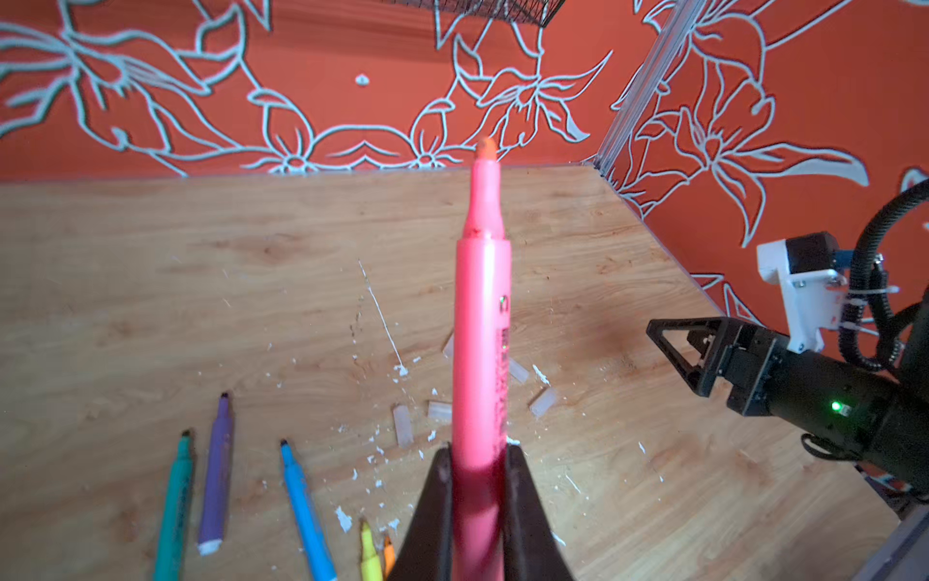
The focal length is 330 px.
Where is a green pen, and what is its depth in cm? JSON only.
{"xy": [169, 559], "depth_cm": 24.7}
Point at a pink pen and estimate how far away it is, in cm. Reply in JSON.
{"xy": [482, 267], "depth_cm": 8.1}
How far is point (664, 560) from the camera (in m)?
0.324
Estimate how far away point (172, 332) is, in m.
0.354
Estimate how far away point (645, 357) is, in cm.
47.3
